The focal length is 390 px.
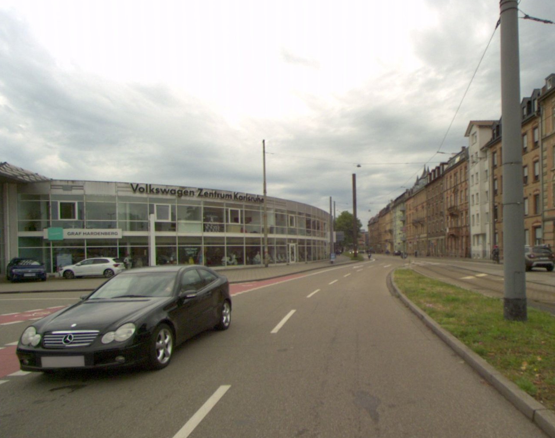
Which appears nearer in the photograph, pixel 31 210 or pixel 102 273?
pixel 102 273

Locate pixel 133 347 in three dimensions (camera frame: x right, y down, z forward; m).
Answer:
(-1.77, 1.62, 5.14)

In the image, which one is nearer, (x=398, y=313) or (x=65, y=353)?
(x=65, y=353)

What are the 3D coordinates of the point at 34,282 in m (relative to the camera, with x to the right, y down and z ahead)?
(-15.17, 4.22, 27.52)

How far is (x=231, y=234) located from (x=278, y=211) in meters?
8.72

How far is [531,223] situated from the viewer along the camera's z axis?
3641 cm

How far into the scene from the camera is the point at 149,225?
3352 centimetres

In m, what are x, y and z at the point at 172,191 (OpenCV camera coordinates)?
(-8.29, -2.12, 34.33)

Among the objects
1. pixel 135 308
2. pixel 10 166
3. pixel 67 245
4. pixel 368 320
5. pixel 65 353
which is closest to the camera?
pixel 65 353

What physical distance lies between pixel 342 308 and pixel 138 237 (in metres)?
26.3

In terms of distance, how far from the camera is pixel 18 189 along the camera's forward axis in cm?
3198

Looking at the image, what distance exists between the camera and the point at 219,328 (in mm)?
7877

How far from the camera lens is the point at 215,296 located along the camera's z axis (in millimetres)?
7913

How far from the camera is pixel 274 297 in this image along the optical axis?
579 inches

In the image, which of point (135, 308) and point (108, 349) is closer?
point (108, 349)

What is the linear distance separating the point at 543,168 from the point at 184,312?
39.1 m

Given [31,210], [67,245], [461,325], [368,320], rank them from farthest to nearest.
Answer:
[67,245] → [31,210] → [368,320] → [461,325]

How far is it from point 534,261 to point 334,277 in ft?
40.1

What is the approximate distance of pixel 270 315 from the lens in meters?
10.7

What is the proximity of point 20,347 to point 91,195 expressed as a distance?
96.0 ft

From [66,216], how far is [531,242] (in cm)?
4342

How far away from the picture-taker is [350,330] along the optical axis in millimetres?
7885

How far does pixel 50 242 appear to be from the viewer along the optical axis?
108 ft
